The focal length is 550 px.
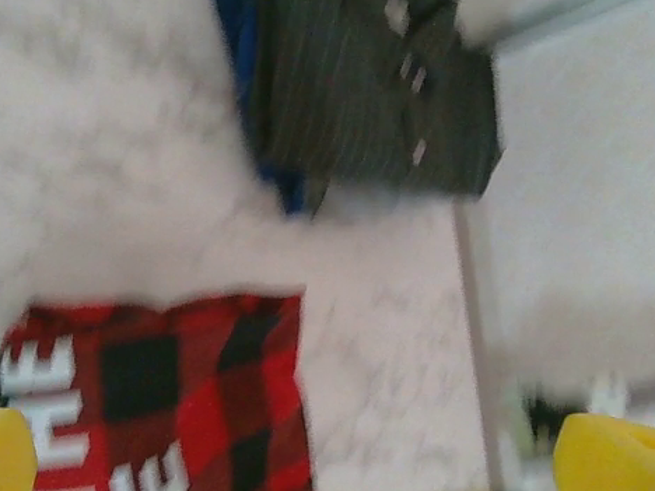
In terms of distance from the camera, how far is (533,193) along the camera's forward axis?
72.4 cm

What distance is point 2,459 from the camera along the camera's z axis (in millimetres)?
81

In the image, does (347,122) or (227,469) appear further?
(347,122)

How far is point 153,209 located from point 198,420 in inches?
6.25

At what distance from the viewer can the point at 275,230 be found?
460 millimetres

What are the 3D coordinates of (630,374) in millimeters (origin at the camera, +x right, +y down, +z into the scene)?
(347, 148, 645)

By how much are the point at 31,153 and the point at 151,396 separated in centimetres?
16.7

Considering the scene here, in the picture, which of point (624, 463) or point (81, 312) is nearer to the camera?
point (624, 463)

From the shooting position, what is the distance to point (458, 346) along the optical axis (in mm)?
676

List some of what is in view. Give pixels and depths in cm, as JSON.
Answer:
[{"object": "blue garment", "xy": [231, 21], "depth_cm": 44.2}]

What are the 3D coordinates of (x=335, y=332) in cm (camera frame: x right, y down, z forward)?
(0.6, 7.9, 49.7)

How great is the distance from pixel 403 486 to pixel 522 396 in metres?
0.33

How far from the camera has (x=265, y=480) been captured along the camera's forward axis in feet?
1.06

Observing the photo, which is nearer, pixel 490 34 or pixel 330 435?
pixel 330 435

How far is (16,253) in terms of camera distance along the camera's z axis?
292 mm

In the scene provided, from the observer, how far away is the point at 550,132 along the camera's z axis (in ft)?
2.34

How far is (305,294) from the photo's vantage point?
18.74 inches

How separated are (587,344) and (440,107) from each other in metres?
0.36
